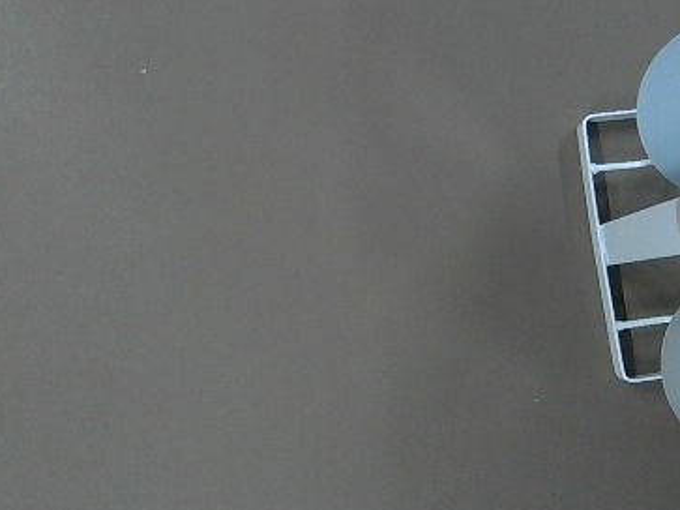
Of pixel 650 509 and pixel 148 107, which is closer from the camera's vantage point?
pixel 650 509

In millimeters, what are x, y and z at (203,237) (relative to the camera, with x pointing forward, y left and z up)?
(444, 69, 9)

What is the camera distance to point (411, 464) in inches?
16.90

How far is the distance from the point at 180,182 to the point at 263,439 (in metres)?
0.134

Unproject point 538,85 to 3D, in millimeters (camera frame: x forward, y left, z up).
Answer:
(438, -102, 87)

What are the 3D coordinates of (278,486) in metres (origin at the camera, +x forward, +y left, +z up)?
(0.433, 0.030, -0.112)

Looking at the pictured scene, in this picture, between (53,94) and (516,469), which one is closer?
(516,469)

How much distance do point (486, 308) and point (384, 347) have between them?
54 millimetres

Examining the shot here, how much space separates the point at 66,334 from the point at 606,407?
10.57 inches

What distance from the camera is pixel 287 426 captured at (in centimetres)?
43.4

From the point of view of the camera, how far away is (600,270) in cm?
42.2

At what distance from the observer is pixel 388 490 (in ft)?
1.408

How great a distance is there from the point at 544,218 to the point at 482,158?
4.3 cm

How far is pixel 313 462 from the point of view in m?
0.432

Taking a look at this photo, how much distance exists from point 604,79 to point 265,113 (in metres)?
0.175

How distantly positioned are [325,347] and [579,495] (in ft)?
0.466

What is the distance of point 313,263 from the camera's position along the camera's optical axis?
0.439m

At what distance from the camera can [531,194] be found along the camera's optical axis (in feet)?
1.426

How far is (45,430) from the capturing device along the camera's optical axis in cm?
44.2

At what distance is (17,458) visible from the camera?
0.442 metres
